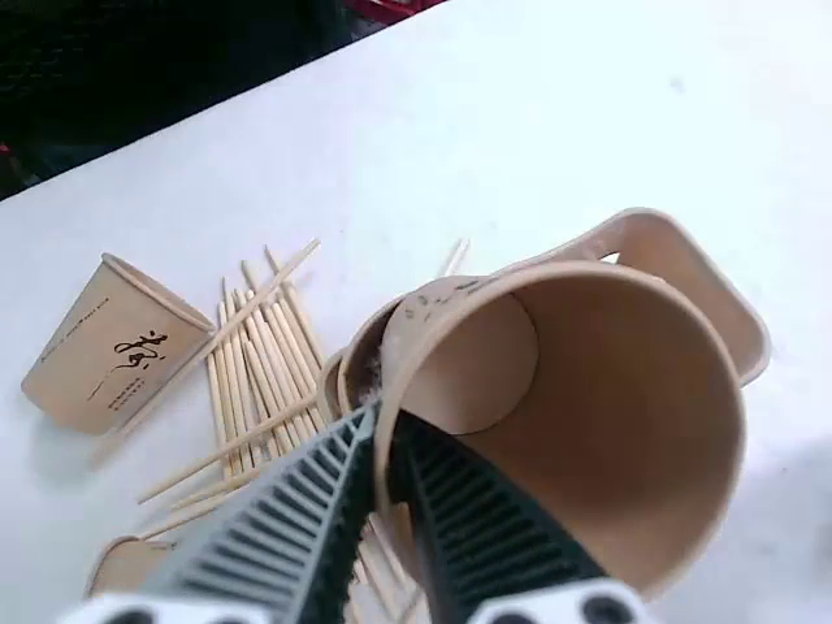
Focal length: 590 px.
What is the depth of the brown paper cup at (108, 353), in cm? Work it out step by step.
Actual size ≈ 6.2 cm
Opposite edges: (61, 323), (159, 385)
Size in pixels = √((159 - 61)² + (385 - 323)²) = 116 px
Distance from the camera = focal length × actual size / size in pixels = 590 × 6.2 / 116 = 31.5 cm
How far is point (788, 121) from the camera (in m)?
0.380
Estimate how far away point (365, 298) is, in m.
0.356
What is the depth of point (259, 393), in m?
0.343
